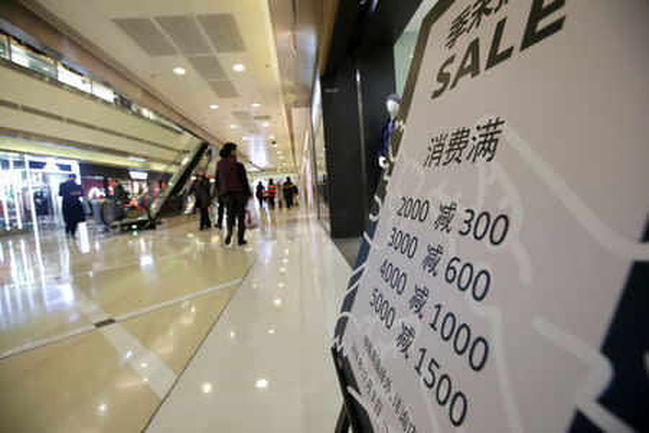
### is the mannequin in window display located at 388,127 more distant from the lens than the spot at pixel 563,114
Yes

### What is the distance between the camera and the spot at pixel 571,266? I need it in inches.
49.2 inches

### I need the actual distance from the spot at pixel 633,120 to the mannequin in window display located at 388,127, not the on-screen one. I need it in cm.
309.1 centimetres

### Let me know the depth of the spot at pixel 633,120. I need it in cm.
122.3 centimetres

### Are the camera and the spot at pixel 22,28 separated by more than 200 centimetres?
Yes

